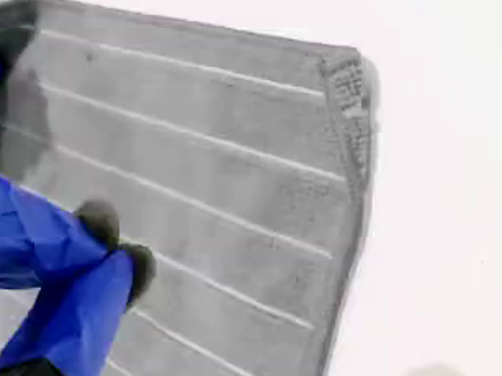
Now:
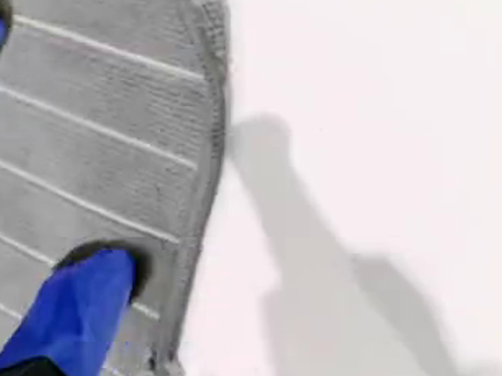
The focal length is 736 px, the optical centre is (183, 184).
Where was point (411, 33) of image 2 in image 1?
out of view
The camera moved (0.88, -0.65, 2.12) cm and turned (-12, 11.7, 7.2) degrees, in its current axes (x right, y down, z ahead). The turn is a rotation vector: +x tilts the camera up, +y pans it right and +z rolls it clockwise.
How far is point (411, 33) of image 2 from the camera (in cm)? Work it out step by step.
In image 1: out of view, so can't triangulate
Estimated depth: about 17.4 cm
